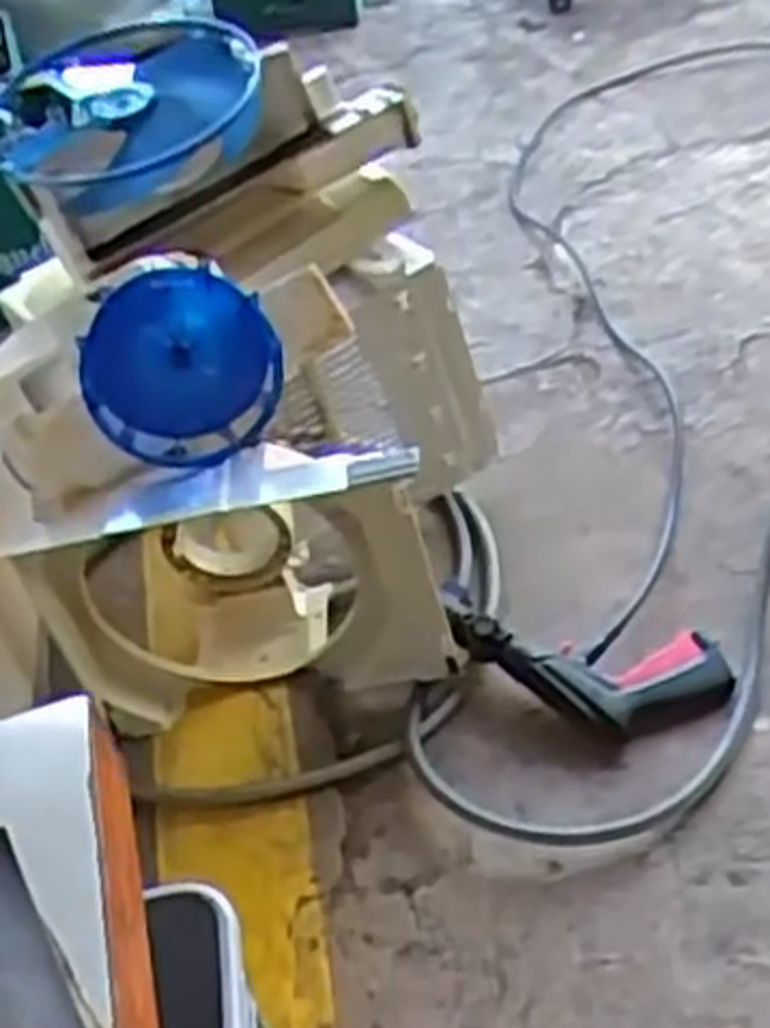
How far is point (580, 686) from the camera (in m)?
1.395
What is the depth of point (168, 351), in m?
1.253
